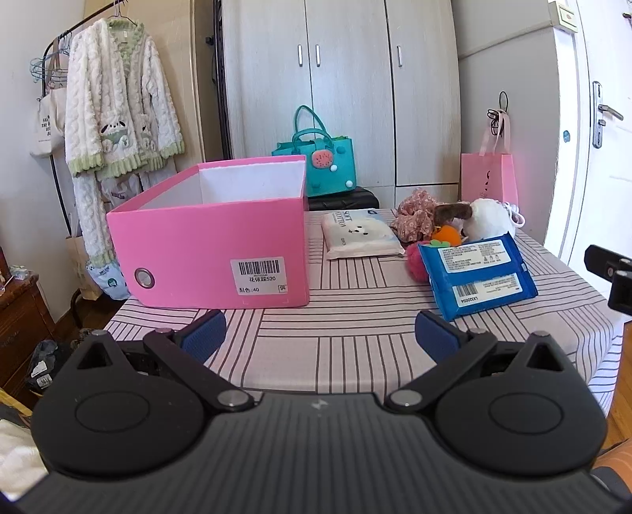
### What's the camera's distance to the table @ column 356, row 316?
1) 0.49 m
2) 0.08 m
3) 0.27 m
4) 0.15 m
3

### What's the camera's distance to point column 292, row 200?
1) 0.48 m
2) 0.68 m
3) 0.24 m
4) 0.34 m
3

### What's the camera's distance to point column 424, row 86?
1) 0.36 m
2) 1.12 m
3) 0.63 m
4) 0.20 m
2

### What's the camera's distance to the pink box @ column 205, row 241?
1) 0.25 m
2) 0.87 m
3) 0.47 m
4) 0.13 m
1

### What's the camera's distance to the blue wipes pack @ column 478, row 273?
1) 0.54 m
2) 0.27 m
2

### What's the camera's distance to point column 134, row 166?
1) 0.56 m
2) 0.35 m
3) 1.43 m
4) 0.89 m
4

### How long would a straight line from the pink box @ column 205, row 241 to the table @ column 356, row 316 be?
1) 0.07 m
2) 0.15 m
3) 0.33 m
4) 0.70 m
2

